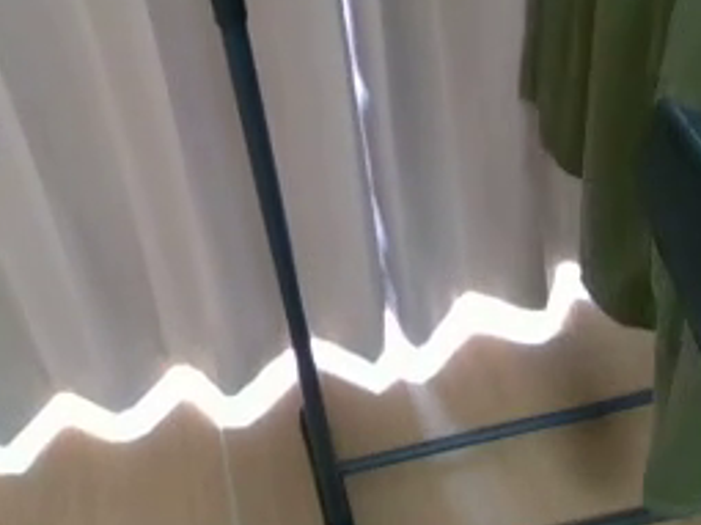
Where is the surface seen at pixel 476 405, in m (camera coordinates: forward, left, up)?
(1.367, -0.178, -0.204)

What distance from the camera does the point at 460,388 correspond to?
138.6 centimetres

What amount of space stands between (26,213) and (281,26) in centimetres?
38.8

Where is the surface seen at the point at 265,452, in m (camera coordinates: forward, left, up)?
(1.351, 0.130, -0.276)

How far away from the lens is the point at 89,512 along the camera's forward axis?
4.300 feet

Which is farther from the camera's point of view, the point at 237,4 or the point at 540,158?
the point at 540,158

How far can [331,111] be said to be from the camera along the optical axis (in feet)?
3.497

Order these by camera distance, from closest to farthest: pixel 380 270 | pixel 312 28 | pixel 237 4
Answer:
pixel 237 4 → pixel 312 28 → pixel 380 270

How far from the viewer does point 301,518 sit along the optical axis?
4.184ft

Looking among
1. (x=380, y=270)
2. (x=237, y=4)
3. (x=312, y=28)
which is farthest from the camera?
(x=380, y=270)

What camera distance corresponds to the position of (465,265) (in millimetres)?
1296

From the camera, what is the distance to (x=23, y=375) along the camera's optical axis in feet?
4.073

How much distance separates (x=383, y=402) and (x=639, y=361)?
37.5 centimetres

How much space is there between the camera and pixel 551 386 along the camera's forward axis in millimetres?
1380

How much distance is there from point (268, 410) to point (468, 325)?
32.8 centimetres

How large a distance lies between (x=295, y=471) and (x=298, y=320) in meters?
0.479

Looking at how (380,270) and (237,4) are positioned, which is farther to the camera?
(380,270)

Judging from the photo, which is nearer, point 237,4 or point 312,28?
point 237,4

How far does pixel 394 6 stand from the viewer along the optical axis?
0.993 metres

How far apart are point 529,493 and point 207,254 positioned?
0.535 meters

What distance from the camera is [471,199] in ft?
3.980

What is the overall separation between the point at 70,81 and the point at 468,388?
749 millimetres

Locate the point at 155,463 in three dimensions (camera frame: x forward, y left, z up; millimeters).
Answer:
(1358, 296, -300)
